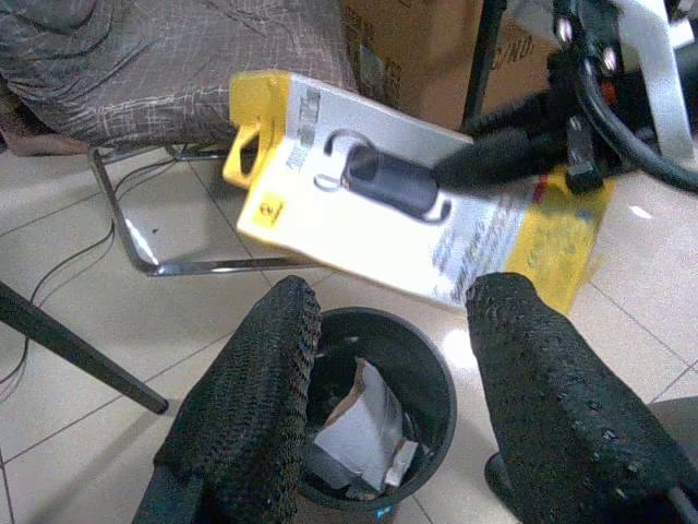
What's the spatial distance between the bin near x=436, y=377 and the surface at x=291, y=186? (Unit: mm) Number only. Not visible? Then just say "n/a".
439

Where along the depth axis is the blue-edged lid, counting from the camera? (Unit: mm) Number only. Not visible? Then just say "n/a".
n/a

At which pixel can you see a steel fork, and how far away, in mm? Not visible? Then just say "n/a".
n/a

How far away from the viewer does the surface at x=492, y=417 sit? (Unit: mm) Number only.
78

